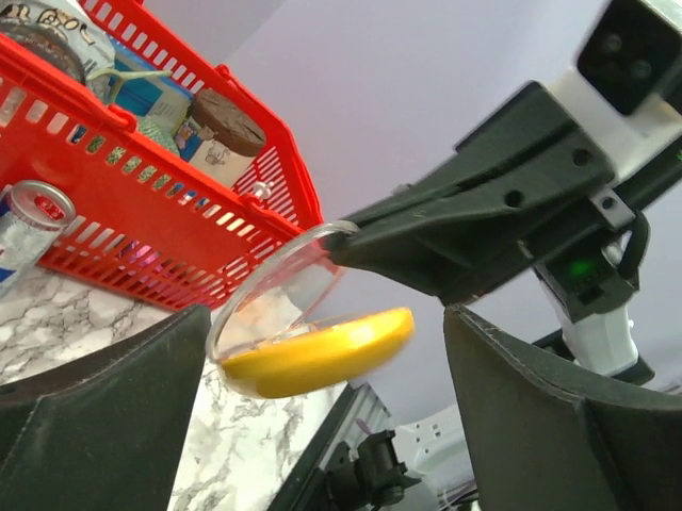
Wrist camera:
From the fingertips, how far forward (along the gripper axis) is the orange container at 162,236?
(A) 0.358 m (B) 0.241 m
(B) 0.241 m
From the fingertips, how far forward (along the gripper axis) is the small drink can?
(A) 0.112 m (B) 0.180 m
(B) 0.180 m
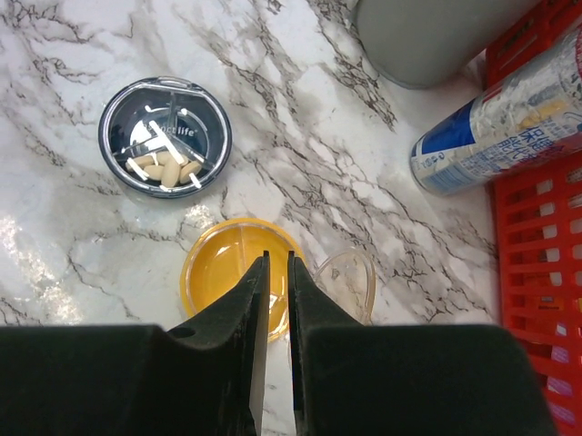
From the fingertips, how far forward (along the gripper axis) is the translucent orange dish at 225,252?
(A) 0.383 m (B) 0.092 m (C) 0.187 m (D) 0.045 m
(D) 0.045 m
